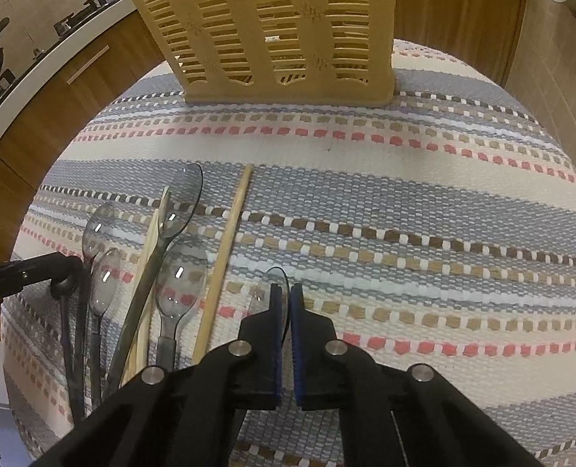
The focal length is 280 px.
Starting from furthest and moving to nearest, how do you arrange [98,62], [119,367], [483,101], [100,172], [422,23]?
[422,23]
[98,62]
[100,172]
[483,101]
[119,367]

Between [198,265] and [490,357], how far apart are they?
0.558 ft

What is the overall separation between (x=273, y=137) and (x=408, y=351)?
158mm

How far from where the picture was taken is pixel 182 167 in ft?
0.627

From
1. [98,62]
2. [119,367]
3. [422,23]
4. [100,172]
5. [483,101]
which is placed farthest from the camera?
[422,23]

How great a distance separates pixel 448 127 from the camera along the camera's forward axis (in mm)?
165

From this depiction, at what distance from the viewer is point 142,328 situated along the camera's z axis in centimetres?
14.2

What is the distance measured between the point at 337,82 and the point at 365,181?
77mm

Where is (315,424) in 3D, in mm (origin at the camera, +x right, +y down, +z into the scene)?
(13, 92, 110)

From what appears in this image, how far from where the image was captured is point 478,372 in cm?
10.3

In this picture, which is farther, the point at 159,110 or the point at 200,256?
the point at 159,110

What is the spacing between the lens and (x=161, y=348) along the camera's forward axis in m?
0.136

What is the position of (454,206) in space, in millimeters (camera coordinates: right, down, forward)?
(98, -15, 141)

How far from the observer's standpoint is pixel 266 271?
5.78 inches

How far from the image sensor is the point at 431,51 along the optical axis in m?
0.204

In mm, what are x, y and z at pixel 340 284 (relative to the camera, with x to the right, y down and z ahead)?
(26, 26, 137)

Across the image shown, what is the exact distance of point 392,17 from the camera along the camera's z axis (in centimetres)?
11.8

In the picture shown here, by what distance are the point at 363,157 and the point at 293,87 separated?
0.251 ft

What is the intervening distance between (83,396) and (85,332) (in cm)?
4.8

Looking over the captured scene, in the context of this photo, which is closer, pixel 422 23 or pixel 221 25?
pixel 221 25

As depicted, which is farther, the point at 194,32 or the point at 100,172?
the point at 100,172

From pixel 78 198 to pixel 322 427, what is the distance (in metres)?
0.269

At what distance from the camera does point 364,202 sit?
153 mm
